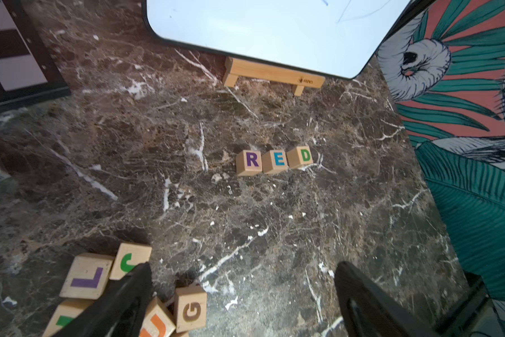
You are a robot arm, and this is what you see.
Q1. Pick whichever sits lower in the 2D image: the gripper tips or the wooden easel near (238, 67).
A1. The gripper tips

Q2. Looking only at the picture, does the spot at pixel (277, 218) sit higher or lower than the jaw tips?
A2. Higher

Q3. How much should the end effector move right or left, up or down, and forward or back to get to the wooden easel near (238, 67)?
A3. Left: 3 millimeters / up: 80 millimeters / forward: 249 millimeters

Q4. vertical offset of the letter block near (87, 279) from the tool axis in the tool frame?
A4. Down: 73 millimeters

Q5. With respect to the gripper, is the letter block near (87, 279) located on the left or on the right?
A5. Left

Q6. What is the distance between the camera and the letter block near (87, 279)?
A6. Around 167 millimeters

